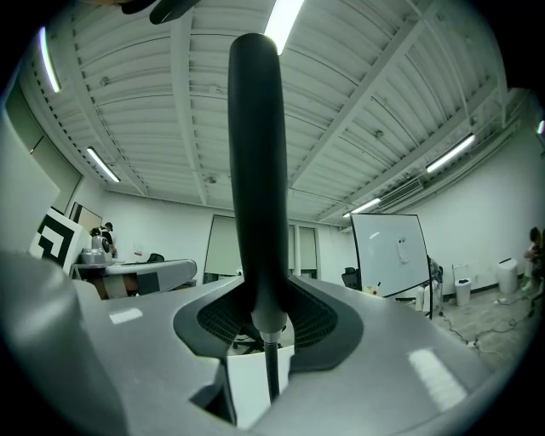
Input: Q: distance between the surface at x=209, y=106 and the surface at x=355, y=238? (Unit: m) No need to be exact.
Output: 2.2 m
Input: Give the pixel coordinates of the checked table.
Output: I can't spot any checked table.
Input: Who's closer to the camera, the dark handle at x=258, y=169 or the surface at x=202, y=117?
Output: the dark handle at x=258, y=169
